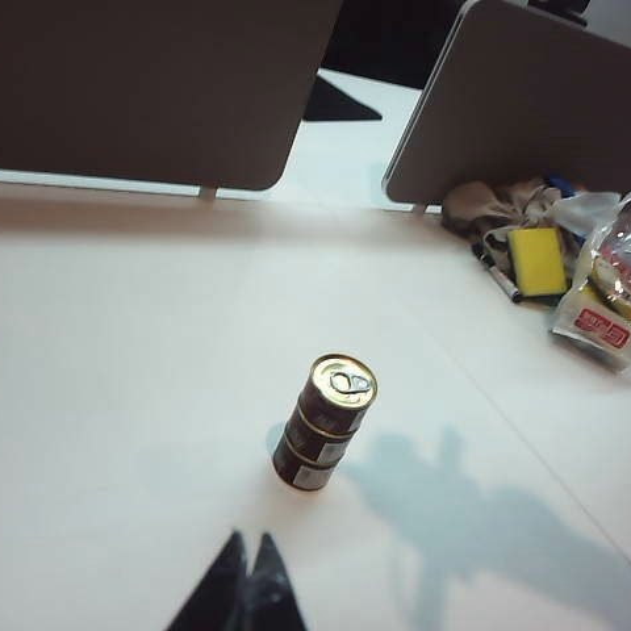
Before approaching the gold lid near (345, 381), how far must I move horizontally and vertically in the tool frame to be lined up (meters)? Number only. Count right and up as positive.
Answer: +0.034, -0.184
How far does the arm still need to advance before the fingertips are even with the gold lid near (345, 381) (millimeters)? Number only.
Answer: 309
